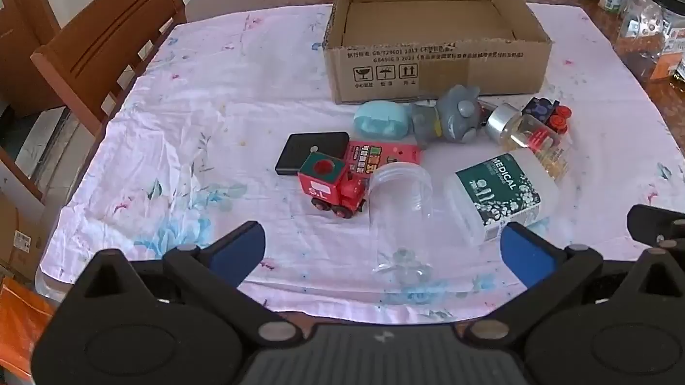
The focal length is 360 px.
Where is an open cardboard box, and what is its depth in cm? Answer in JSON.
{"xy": [439, 66], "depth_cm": 37.7}
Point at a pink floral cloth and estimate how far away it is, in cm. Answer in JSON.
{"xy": [218, 85], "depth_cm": 44.4}
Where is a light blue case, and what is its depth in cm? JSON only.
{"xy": [381, 119], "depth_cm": 36.4}
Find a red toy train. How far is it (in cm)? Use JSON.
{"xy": [334, 185], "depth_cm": 28.2}
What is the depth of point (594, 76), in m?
0.440
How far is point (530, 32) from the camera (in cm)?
40.9
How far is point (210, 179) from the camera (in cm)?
34.0
